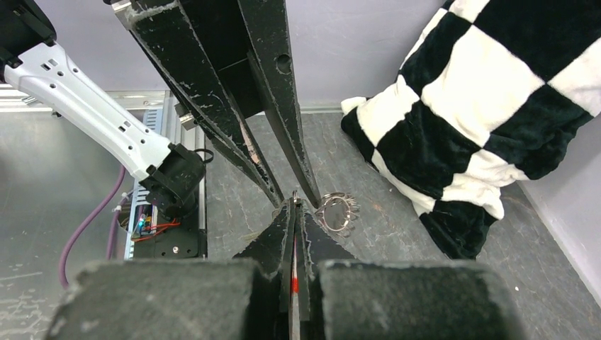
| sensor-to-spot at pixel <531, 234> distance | 634 millimeters |
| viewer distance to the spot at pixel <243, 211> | 573 millimeters |
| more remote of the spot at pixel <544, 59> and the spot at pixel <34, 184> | The spot at pixel <34, 184> |
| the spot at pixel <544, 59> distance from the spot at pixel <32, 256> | 838 millimeters |
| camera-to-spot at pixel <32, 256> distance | 475 millimeters |
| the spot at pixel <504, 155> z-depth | 520 millimeters |
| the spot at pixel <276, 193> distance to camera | 167 millimeters |
